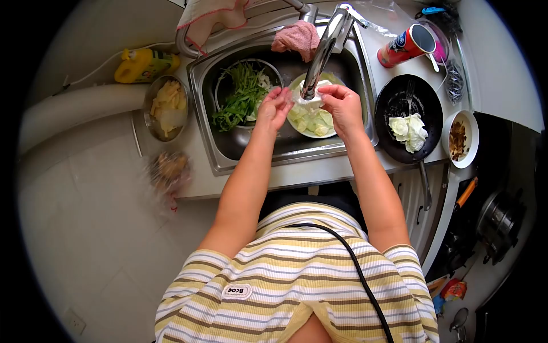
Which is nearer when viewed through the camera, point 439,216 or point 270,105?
point 270,105

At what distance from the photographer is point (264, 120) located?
0.414 meters

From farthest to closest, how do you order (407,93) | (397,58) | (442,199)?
(442,199) > (407,93) > (397,58)

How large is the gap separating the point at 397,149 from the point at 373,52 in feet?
1.011

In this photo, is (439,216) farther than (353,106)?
Yes

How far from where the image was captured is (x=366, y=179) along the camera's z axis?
30.9cm

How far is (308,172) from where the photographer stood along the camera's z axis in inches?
21.31

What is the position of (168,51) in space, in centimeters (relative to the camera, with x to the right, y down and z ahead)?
(-38.7, -41.9, 38.8)

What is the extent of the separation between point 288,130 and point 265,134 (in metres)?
0.270

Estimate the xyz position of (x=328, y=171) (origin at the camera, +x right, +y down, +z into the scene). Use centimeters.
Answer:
(14.6, -1.0, 53.6)

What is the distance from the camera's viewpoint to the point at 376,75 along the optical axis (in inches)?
15.64

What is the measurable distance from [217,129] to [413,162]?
2.248ft

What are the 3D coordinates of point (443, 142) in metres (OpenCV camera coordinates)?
(0.538, -0.107, 0.388)

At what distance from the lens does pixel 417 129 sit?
388 mm

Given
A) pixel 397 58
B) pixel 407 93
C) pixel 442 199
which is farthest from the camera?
pixel 442 199

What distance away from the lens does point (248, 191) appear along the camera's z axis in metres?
0.352

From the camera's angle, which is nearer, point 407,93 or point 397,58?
point 397,58

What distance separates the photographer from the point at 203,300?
0.145 meters

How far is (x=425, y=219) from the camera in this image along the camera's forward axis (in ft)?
2.304

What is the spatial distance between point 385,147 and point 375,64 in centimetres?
25.9

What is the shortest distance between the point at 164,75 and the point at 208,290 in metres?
0.634

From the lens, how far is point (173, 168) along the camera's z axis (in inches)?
20.91

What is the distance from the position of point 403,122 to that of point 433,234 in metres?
0.603
